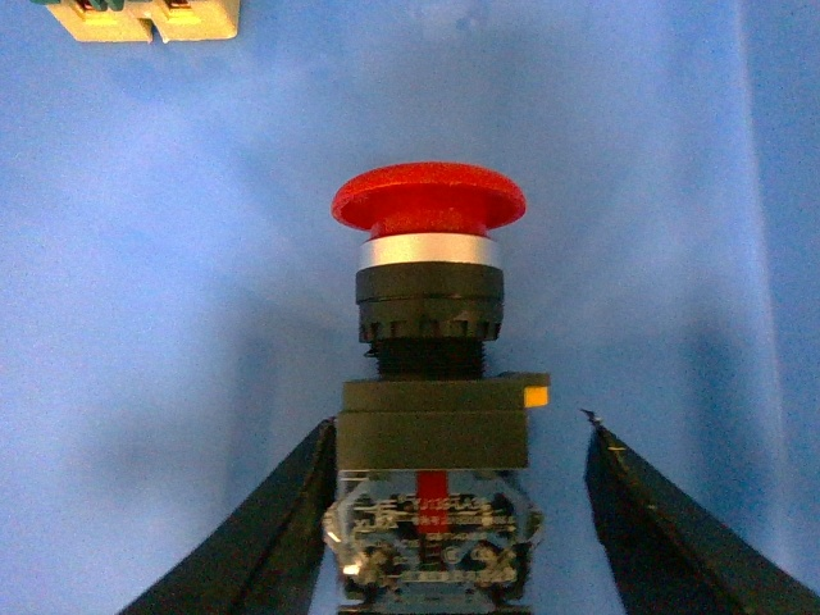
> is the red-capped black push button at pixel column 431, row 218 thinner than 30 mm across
yes
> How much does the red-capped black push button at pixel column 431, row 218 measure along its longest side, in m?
0.033 m
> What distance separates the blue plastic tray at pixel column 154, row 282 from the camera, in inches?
4.9 in
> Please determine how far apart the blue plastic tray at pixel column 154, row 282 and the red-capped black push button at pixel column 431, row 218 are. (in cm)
7.6 cm
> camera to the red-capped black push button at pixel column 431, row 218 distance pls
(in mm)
89 mm
